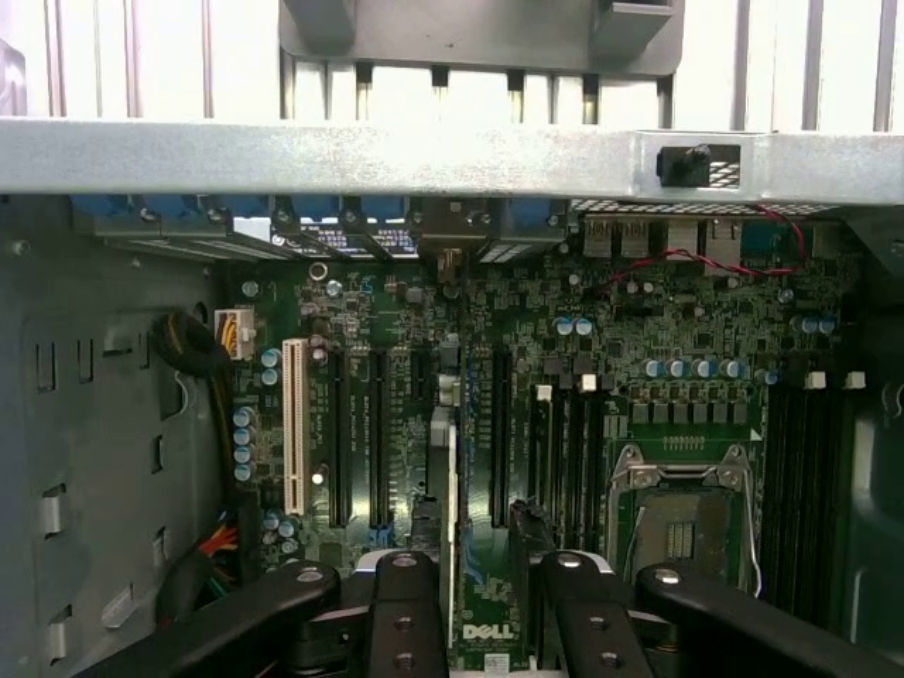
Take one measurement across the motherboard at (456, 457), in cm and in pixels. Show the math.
Actual size ~ 27.4 cm
Edge pixels: (237, 483), (769, 421)
Size in pixels = sqrt((769 - 237)**2 + (483 - 421)**2) = 536 px
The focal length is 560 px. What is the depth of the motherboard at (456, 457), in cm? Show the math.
Depth = focal length * actual size / size in pixels = 560 * 27.4 / 536 = 28.6 cm
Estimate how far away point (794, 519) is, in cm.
28.8
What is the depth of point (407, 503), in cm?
28.4
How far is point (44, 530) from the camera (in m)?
0.158
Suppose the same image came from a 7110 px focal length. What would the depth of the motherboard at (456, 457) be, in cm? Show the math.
Depth = focal length * actual size / size in pixels = 7110 * 27.4 / 536 = 363.5 cm
